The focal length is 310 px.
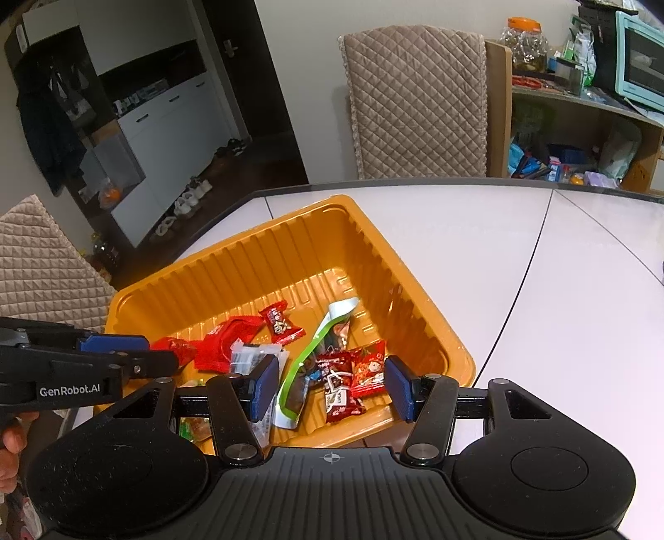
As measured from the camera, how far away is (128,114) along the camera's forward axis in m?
1.545

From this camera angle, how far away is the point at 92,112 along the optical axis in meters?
1.379

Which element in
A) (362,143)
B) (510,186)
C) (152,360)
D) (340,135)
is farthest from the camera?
(340,135)

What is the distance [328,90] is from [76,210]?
6.014ft

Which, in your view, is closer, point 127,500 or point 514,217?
point 127,500

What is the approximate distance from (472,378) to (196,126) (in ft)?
9.156

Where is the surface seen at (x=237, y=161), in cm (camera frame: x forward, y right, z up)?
(253.8, -84.6, 113.3)

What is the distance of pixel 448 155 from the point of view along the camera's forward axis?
883 mm

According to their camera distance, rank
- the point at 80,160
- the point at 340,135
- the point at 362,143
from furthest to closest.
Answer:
the point at 80,160, the point at 340,135, the point at 362,143

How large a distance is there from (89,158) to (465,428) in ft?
7.940

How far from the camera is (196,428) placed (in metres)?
0.211

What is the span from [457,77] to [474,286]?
78.0cm

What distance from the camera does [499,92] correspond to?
613 millimetres

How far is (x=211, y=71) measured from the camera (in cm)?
220.3

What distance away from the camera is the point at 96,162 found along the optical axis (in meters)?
1.581

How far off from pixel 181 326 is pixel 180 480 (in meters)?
0.297

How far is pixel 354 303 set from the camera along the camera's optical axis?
0.249m

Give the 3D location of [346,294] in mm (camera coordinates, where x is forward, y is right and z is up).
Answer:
(296, 14, -6)

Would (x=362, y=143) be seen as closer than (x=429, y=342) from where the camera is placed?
No

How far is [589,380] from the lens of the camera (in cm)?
18.3

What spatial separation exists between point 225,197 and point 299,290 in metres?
2.059

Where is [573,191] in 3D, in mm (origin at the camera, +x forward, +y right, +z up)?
(337, 354, 142)

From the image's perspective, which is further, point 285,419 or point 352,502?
point 285,419
